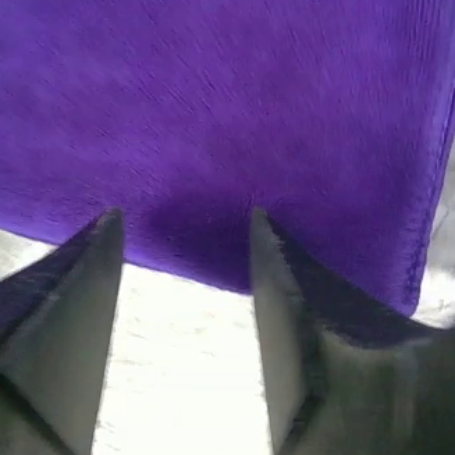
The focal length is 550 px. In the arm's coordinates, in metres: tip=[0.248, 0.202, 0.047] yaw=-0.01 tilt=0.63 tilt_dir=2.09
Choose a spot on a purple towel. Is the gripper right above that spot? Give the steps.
Purple towel: pixel (21, 28)
Spot straight below the gripper: (219, 186)
Error right in the picture ~ -0.069 m
Error up in the picture ~ 0.046 m
Picture right, in the arm's axes = (cos(yaw), sin(yaw)) = (cos(-0.01), sin(-0.01)) = (1.000, -0.010)
Picture up, in the arm's axes = (-sin(yaw), cos(yaw)) = (0.010, 1.000)
Move = error right * picture right + error up * picture up = -0.069 * (1.000, -0.010) + 0.046 * (0.010, 1.000) = (-0.069, 0.047) m
Target = tip + move = (0.248, 0.202) + (-0.069, 0.047) = (0.179, 0.249) m
Length of the move = sqrt((-0.069)**2 + 0.047**2) = 0.083 m
Lined up (within 0.02 m)? 0.083 >= 0.02, so no
